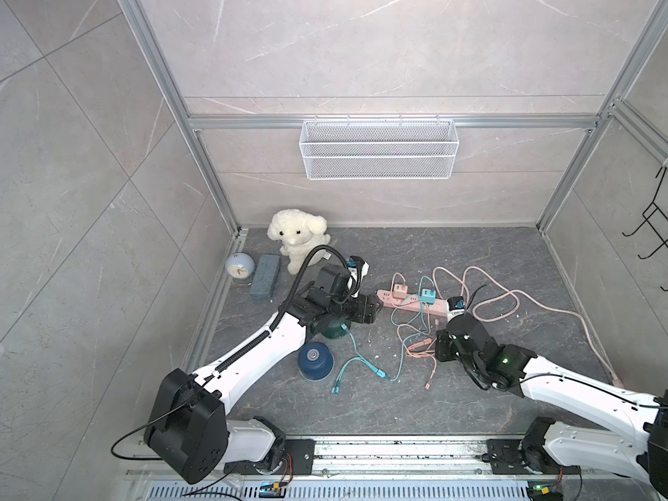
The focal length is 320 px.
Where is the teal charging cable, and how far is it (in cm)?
(380, 373), 86.8 cm
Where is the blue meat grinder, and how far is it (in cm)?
(315, 361), 78.7 cm
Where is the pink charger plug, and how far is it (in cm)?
(400, 291), 96.8 cm
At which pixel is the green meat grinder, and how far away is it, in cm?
(332, 329), 84.6 cm
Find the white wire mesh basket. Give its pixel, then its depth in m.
(347, 154), 0.956 m
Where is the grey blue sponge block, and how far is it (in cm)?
(266, 271), 106.4 cm
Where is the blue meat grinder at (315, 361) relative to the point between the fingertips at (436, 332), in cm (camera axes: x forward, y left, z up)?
-5.8, 30.7, -5.6
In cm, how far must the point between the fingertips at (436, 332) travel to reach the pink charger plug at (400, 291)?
17.7
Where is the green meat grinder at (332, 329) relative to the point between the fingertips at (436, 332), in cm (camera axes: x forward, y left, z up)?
0.2, 27.4, 0.9
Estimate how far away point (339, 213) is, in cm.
124.5
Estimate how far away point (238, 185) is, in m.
1.13
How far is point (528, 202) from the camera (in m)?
1.20
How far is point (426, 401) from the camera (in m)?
0.83
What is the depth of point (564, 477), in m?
0.72
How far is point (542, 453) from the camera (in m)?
0.64
